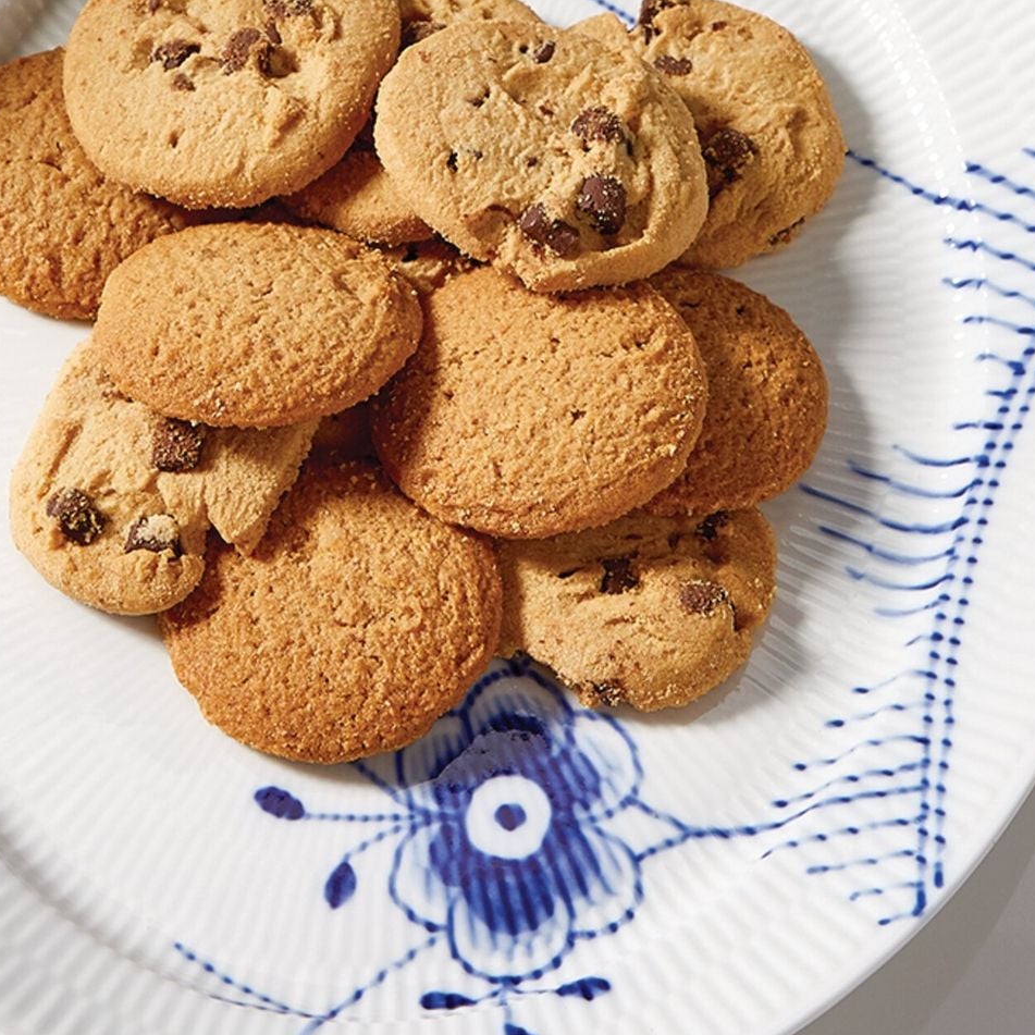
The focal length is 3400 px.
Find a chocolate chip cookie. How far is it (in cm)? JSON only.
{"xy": [229, 65], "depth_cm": 62.5}
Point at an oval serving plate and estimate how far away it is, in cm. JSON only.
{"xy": [612, 821], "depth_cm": 59.4}
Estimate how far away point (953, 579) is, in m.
0.61
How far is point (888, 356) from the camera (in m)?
0.63
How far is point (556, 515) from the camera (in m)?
0.59
